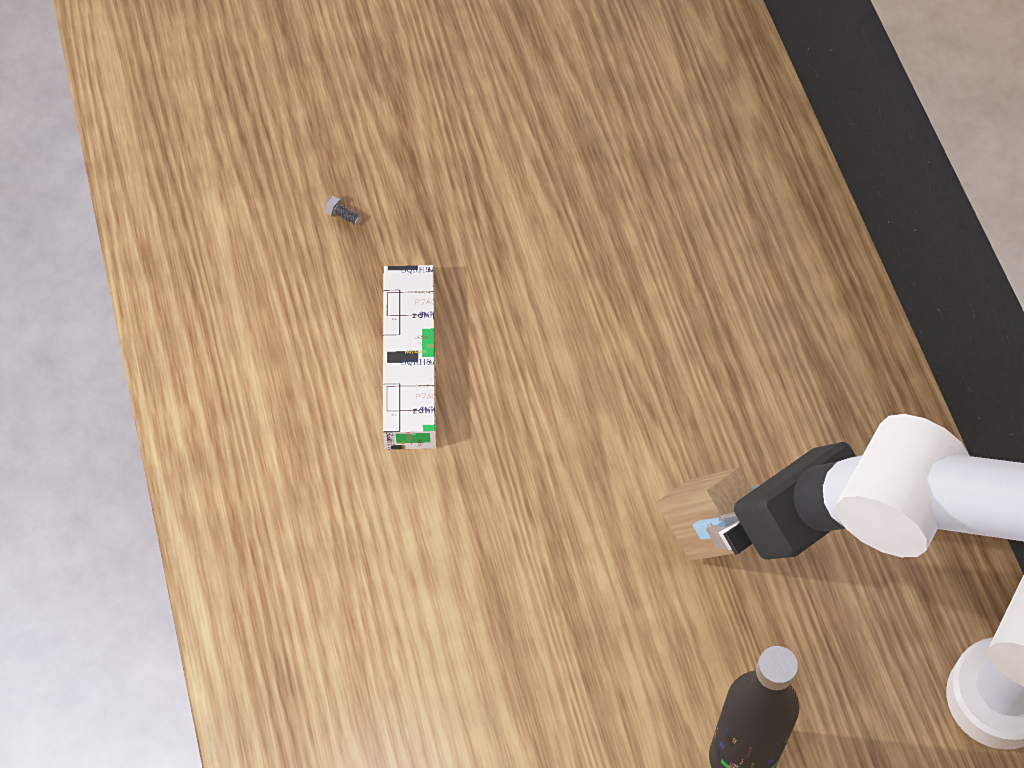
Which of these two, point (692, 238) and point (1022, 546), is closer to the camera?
point (1022, 546)

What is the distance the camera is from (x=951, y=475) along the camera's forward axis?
50.57 inches

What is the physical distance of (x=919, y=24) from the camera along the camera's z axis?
2775mm

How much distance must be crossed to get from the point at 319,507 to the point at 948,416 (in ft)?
2.037

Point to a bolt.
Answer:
(341, 211)

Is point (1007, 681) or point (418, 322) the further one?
point (418, 322)

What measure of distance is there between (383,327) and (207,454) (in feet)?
0.693

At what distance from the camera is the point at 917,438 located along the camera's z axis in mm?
1304

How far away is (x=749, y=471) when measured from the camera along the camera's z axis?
1711 millimetres

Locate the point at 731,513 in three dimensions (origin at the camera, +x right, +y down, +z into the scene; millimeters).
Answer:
(189, 111, 1523)

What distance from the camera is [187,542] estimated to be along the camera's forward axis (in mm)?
1671

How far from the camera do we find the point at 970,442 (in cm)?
171.1

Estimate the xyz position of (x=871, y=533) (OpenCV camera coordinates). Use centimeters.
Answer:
(26.8, 11.2, 132.2)

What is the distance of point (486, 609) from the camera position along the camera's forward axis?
163.9cm

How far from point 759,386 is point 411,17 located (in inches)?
23.43

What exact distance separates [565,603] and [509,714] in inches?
4.68

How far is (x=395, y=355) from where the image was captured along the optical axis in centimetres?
173.0

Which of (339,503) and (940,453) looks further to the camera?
(339,503)
